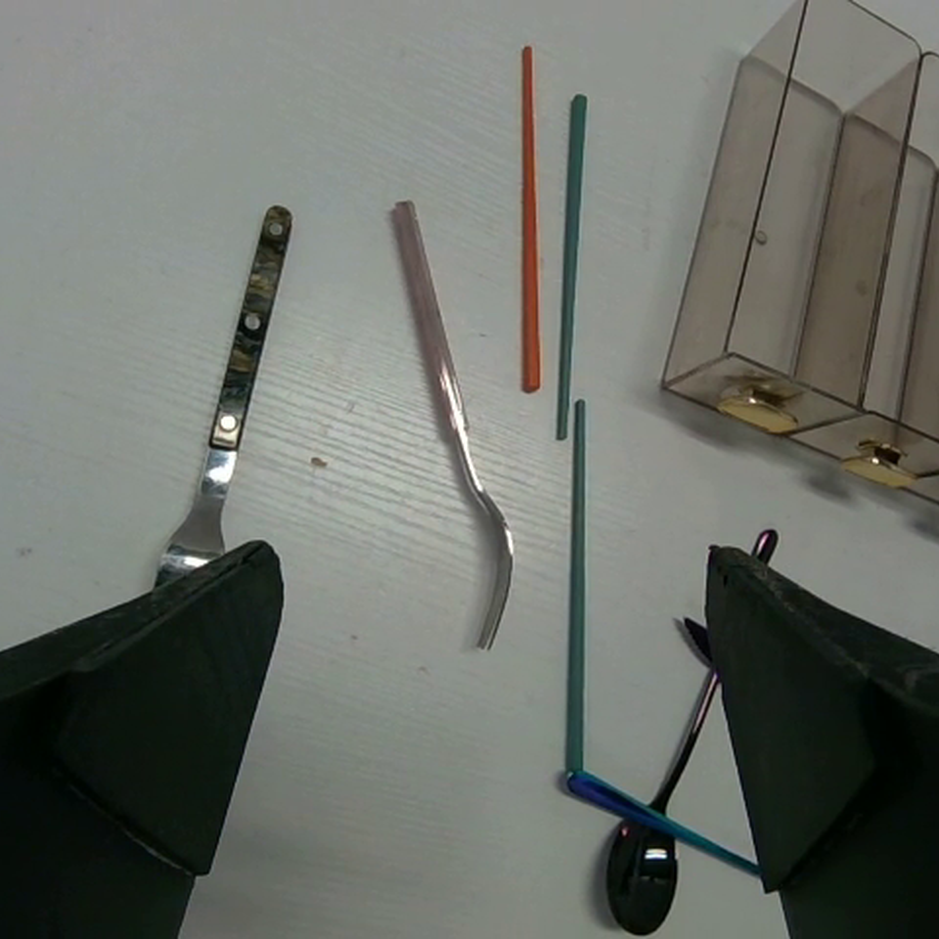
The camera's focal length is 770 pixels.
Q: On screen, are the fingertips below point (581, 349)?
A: Yep.
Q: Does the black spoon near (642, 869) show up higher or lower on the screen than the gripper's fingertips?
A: Lower.
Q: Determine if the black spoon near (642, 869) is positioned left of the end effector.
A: Nope.
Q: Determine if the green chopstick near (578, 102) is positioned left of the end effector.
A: Nope.
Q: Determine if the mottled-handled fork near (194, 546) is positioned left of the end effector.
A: Yep.
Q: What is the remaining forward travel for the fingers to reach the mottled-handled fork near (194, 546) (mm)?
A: 95
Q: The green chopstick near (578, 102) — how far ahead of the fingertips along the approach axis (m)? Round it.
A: 0.33
